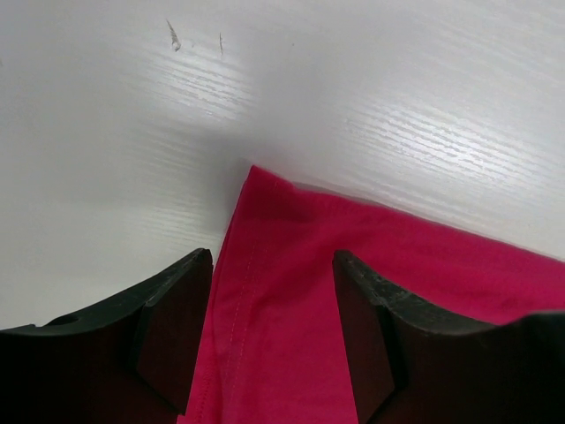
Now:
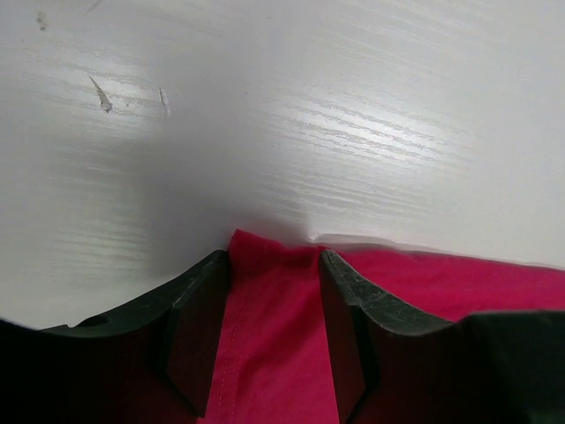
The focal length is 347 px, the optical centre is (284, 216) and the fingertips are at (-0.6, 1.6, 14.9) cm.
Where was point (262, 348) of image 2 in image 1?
[274, 285]
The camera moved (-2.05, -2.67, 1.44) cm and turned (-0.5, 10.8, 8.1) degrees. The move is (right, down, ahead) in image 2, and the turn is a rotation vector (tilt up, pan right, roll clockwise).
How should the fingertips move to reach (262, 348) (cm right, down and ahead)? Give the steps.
Match in image 1: (274, 285)
Lens distortion: small
Without the rotation = (274, 285) rotated by (0.5, -10.8, -8.1) degrees = (218, 289)
Parallax in y = 289 - 348 = -59 px
Pixels from centre = 289 - 216 = 73 px
Depth = (focal length × move down - pixels from centre × move ahead) / parallax = (347 × (-2.67) - 73 × 1.44) / (-59) = (-926.49 - 105.12) / (-59) = -1031.61 / (-59) = 17.5 cm
Right of the camera = (x - centre x) × depth / focal length = (262 - 284) × 17.5 / 347 = -1.1 cm
Down from the camera = (y - centre y) × depth / focal length = (348 - 216) × 17.5 / 347 = 6.7 cm
Offset = (right, down, depth) - fingertips = (-1.1, 6.7, 17.5) - (-0.6, 1.6, 14.9) = (-0.5, 5.1, 2.6) cm
If I closed now, would that point be between the fingertips? no
